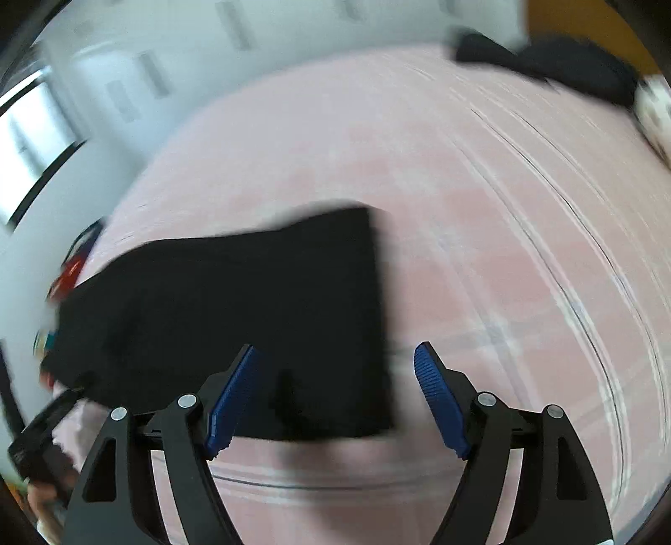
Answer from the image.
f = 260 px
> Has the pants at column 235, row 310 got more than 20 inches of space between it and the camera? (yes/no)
no
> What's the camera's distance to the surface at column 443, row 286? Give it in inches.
around 6.8 inches
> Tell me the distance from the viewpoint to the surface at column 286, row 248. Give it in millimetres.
around 224 millimetres
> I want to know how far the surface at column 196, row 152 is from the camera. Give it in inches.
around 19.7 inches
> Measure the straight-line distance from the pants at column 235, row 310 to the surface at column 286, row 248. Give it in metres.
around 0.070 metres
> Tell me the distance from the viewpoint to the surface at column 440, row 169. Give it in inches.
around 9.7 inches
